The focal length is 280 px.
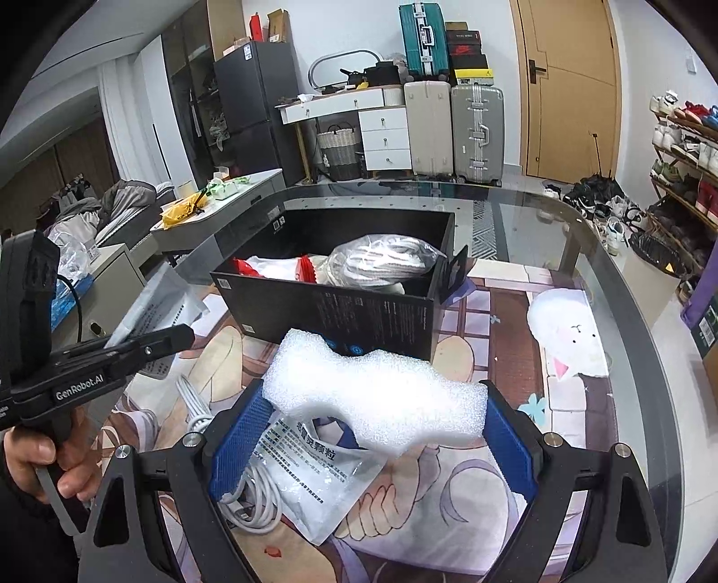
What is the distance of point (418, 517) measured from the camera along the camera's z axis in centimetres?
12.1

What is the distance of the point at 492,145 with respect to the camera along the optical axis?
143.7 cm

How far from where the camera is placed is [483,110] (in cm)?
129.3

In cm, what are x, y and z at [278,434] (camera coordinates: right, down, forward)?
(-6.2, 8.2, 16.1)

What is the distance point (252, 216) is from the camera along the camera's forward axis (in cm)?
56.4

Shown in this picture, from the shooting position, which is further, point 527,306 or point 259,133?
point 259,133

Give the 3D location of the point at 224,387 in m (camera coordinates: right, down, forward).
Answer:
(-0.125, 0.064, 0.201)

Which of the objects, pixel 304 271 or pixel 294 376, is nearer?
pixel 294 376

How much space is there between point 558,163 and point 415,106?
4.274ft

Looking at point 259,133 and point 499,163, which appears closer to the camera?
point 499,163

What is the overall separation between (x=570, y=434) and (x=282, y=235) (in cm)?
31.3

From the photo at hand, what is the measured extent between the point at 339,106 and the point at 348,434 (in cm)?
209.0

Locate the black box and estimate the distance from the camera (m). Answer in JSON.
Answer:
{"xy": [359, 314], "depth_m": 0.165}

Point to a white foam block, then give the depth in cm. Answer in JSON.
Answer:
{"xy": [377, 395], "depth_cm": 10.1}

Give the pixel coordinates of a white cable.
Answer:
(251, 493)

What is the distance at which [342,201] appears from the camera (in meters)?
0.562

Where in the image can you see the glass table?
(628, 287)

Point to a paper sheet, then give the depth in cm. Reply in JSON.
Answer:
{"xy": [162, 305], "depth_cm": 15.2}

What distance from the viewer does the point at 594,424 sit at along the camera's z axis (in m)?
0.136

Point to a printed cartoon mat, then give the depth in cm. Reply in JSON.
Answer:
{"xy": [503, 323], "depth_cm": 21.9}

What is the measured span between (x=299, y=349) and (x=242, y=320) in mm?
138

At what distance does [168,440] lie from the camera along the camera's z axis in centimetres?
16.2

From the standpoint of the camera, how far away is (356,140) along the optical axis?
1805 millimetres
